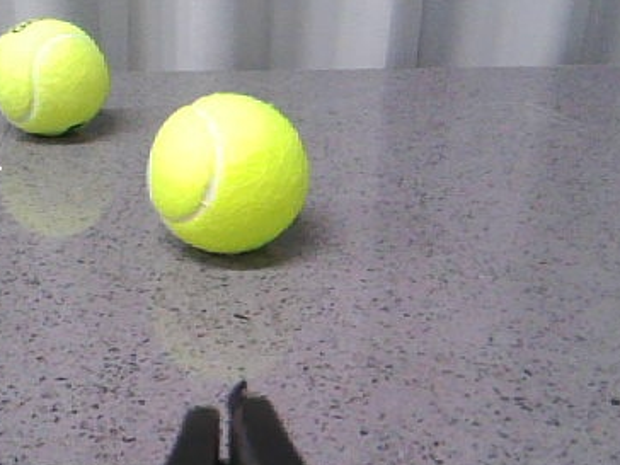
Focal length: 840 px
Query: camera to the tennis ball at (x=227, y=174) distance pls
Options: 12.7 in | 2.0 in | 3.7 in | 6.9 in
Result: 12.7 in
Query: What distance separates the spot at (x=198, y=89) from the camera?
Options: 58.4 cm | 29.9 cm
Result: 58.4 cm
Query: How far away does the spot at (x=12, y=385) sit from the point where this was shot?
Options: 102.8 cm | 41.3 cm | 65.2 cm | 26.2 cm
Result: 26.2 cm
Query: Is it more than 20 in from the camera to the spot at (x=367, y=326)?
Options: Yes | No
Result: No
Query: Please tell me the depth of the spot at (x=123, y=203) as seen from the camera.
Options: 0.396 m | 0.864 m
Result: 0.396 m
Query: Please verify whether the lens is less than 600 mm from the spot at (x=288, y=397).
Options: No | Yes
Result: Yes
